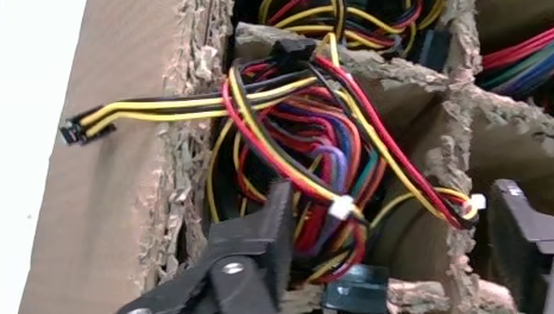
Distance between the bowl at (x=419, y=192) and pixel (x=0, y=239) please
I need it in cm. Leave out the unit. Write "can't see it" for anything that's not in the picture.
can't see it

Which is the more distant of pixel (x=181, y=138) and the cardboard divider at (x=459, y=145)? Write "can't see it" for anything that's not in the picture.
cardboard divider at (x=459, y=145)

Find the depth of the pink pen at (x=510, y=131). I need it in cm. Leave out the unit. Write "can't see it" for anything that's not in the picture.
can't see it

